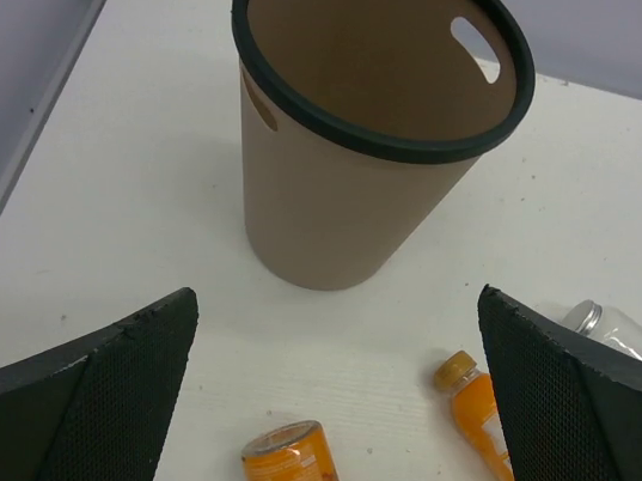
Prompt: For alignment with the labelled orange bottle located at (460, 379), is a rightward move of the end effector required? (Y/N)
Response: Y

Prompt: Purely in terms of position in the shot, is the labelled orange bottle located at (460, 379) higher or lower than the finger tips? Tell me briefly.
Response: The labelled orange bottle located at (460, 379) is lower in the shot.

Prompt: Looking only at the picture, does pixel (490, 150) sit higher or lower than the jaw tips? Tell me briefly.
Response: In the picture, pixel (490, 150) appears higher than the jaw tips.

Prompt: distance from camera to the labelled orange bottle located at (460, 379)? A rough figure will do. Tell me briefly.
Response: Roughly 413 mm from the viewpoint.

